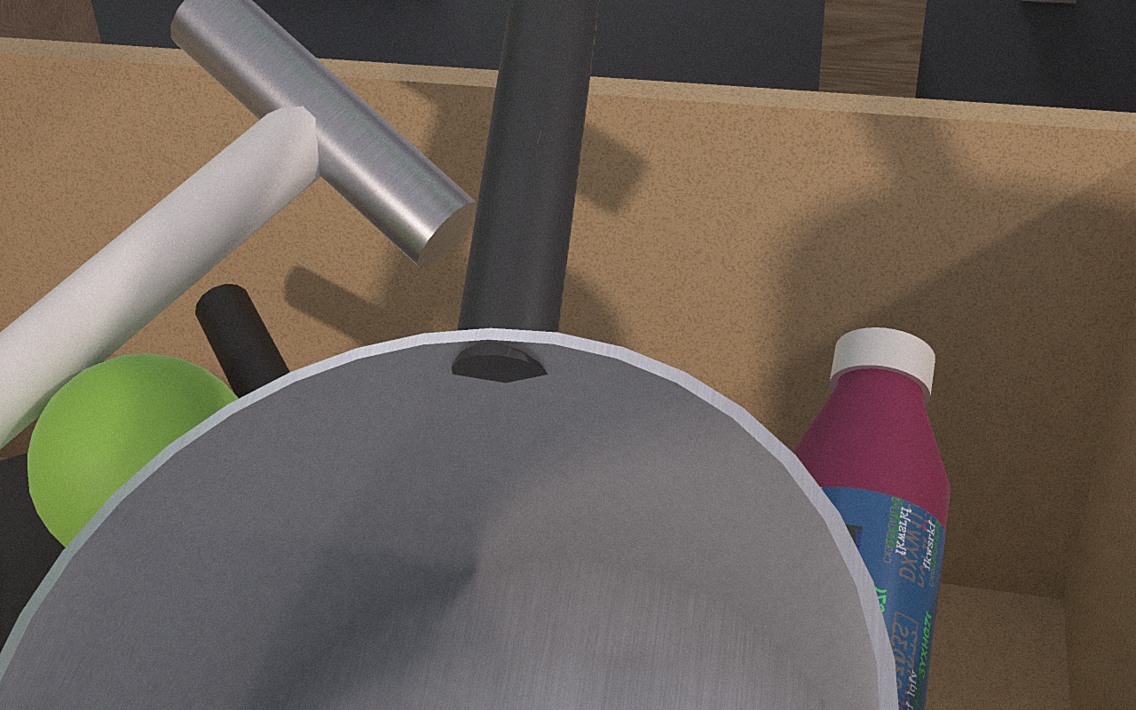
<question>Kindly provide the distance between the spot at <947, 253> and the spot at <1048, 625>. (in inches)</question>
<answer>6.9</answer>
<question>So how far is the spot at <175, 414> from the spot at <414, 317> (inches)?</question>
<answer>8.1</answer>
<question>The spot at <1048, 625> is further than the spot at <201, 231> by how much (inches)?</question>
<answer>6.5</answer>
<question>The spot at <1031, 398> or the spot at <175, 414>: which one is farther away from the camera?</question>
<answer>spot at <1031, 398></answer>
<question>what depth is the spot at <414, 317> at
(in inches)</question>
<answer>22.9</answer>
